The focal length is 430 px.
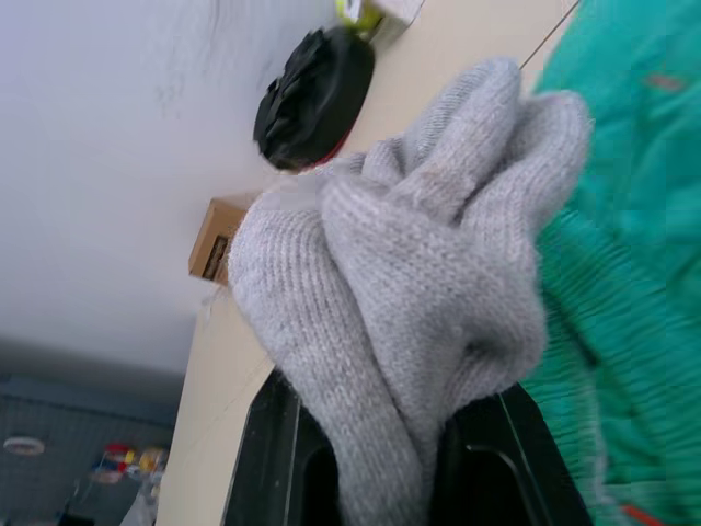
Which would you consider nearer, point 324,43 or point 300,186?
point 300,186

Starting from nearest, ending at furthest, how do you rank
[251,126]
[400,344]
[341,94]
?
[400,344] → [341,94] → [251,126]

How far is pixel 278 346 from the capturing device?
2.39 inches

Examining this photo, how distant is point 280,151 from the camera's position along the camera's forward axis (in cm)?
62.0

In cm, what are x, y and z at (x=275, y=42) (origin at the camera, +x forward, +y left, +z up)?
(66.2, 11.6, 33.6)

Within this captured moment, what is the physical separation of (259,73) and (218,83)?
7.0 cm

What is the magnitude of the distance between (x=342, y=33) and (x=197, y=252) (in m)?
0.447

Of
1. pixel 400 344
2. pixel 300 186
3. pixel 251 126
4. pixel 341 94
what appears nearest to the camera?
pixel 400 344

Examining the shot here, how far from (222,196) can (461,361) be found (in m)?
0.842

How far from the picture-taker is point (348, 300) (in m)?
0.061

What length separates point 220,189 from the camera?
2.748 ft

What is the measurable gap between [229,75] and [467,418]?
739mm

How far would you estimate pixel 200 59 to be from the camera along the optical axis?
2.208 ft

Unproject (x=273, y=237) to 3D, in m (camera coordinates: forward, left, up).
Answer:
(0.065, 0.012, 0.003)

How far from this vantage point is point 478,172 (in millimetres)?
69

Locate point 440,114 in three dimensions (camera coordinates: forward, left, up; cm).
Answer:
(8.9, -1.9, 3.0)

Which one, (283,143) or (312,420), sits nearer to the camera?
(312,420)

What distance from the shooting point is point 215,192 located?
2.763 feet

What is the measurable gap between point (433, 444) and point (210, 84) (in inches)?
29.66

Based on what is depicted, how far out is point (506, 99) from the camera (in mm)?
75

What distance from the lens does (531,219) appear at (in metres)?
0.064

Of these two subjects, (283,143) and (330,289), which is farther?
(283,143)
